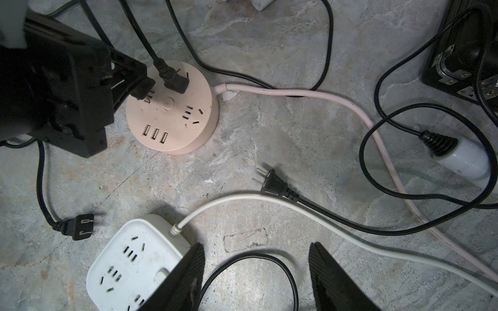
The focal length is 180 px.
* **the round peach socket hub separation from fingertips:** 17.6 centimeters.
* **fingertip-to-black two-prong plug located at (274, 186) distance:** 11.6 centimeters.
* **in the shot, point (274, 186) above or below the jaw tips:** Above.
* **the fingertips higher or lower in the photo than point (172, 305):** Higher.
